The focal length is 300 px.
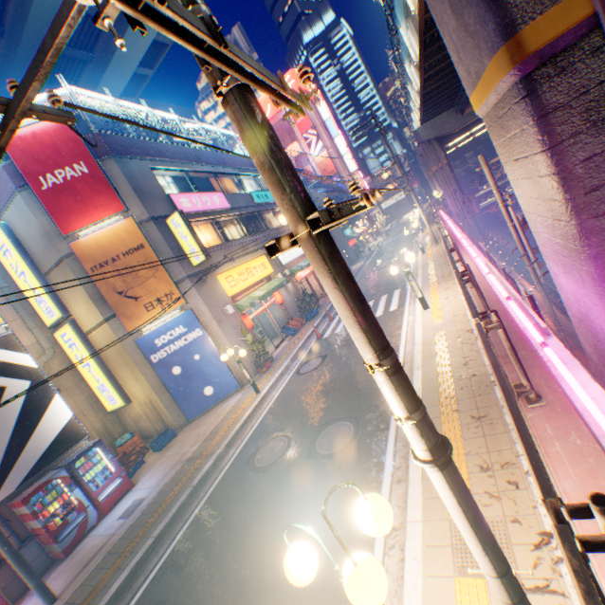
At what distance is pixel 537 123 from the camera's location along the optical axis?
427 centimetres

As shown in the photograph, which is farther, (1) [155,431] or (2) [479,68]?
(1) [155,431]

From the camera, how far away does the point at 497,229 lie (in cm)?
4556

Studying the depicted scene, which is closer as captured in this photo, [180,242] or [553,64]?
[553,64]

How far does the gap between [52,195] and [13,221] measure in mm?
2295

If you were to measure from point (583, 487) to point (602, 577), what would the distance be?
730 mm

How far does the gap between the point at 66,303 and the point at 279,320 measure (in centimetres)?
1168

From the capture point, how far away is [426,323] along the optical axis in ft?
33.2

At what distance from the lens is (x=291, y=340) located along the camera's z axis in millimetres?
17765

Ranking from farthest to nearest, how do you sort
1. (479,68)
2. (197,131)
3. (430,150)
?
(197,131), (430,150), (479,68)

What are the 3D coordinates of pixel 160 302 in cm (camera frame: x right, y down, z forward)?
(-622, 2, 1332)

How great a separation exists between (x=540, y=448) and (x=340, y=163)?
195 ft

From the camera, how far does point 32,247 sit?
12.8m

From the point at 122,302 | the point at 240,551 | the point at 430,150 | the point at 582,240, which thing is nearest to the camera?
the point at 582,240

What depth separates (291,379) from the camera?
12593 millimetres

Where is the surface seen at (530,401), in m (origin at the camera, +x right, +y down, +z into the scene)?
(2.85, 1.24, 3.78)

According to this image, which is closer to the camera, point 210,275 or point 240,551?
point 240,551

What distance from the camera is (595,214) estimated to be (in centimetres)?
429

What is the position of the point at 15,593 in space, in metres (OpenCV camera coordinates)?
(-7.38, 7.48, 7.81)

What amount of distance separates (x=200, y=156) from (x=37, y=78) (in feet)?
60.7

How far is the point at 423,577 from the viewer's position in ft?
11.9

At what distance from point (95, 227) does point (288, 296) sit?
1192 cm

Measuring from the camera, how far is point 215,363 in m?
14.0
